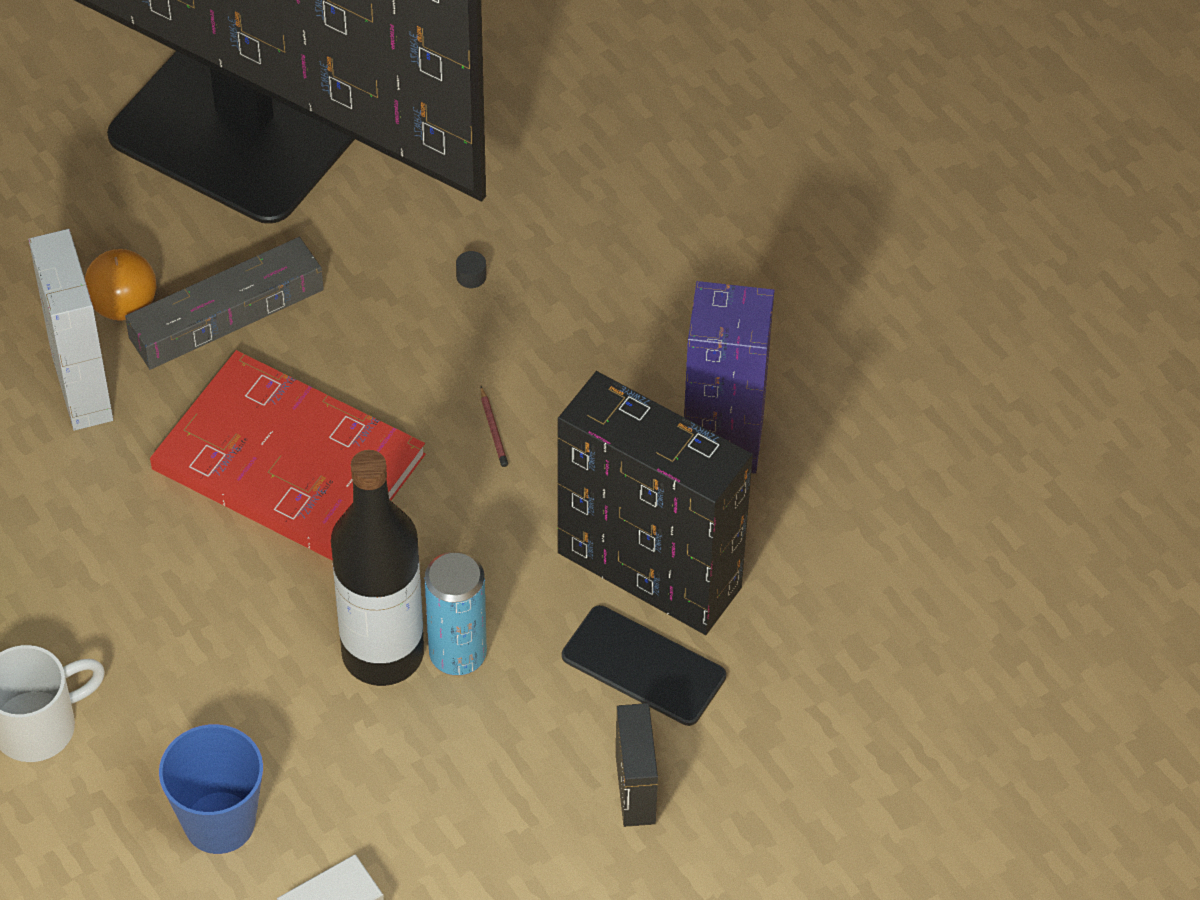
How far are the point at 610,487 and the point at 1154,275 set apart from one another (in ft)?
2.20

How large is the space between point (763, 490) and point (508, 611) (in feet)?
0.91

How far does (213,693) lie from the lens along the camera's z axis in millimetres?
3157

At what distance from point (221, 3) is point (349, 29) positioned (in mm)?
162

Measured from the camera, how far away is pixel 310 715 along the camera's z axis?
314.4cm

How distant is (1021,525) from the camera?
327.1cm

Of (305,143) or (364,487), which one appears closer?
(364,487)

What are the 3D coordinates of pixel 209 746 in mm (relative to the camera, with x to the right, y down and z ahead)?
(-343, 260, 3045)

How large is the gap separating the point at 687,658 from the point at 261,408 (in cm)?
48.6

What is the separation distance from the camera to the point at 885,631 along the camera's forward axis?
320.2cm

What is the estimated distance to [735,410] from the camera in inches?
126.81

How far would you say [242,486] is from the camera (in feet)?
10.71

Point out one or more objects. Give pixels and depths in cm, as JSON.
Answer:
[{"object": "book", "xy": [279, 451], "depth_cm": 328.7}, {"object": "box", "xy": [71, 329], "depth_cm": 319.6}]

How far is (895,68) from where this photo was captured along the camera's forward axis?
3594 millimetres

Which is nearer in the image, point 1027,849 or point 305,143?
point 1027,849

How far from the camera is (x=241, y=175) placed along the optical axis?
11.450 ft

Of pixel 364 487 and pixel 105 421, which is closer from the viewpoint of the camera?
pixel 364 487

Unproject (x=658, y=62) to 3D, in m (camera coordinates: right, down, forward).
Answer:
(0.061, -0.401, 3.595)
